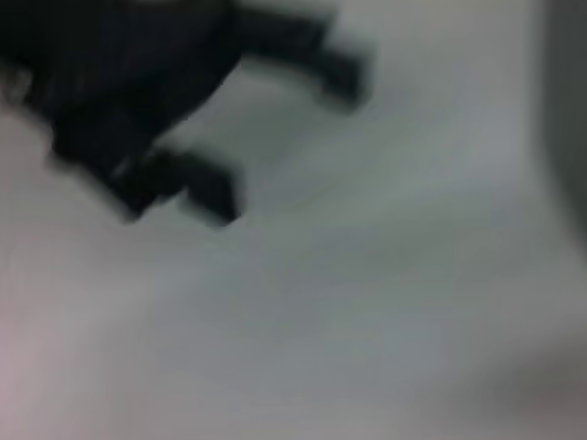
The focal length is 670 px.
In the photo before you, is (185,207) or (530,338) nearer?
(530,338)

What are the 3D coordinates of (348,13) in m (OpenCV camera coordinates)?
(0.041, -0.153, 0.496)

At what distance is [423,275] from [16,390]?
0.244 meters

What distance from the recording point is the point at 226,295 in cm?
39.3

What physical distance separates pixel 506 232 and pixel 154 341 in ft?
0.683

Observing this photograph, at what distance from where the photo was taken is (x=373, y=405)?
1.097 feet

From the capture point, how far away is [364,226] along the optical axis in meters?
0.392

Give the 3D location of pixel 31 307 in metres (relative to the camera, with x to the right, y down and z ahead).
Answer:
(-0.163, 0.055, 0.429)

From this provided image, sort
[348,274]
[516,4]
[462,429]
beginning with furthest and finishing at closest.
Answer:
[516,4] → [348,274] → [462,429]

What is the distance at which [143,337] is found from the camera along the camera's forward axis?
0.394 m

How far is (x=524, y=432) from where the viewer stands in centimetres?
30.9

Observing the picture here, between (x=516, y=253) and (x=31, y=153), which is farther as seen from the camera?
(x=31, y=153)

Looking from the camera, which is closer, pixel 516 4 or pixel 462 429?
pixel 462 429

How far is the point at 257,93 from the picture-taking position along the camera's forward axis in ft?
1.569

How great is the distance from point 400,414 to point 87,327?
19.5 cm

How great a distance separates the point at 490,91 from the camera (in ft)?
1.377

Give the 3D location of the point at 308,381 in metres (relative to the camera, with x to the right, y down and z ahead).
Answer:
(0.008, 0.084, 0.350)

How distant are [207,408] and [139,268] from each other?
0.107m

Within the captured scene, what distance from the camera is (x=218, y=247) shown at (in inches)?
16.30

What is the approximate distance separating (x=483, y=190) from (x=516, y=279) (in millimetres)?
59

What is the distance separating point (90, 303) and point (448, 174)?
9.10 inches

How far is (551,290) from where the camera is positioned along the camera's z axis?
34.0 cm

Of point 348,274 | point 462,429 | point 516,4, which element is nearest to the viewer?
point 462,429
